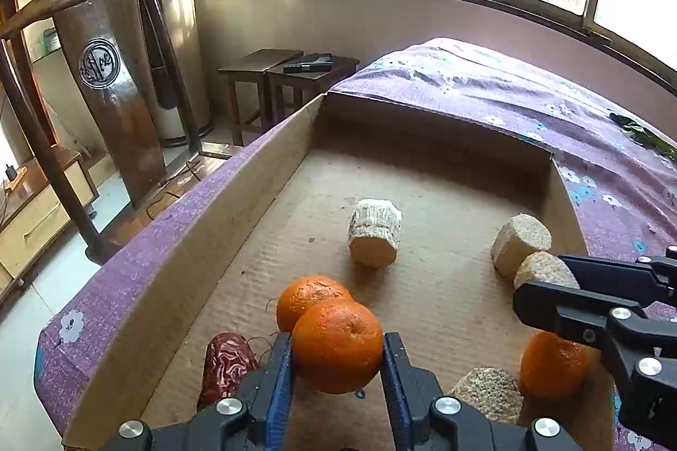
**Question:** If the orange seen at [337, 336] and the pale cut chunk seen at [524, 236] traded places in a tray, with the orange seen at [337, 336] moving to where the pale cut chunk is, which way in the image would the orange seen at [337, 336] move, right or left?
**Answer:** right

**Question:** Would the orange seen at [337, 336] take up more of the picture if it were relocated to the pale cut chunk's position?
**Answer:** no

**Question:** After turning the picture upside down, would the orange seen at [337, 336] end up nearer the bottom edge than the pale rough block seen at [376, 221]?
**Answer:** no

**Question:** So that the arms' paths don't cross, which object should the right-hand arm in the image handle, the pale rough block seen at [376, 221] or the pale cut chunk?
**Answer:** the pale cut chunk

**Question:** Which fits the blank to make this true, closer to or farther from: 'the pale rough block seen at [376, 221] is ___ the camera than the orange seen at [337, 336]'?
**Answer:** farther from

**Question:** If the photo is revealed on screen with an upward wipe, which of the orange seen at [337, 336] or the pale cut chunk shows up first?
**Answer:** the orange

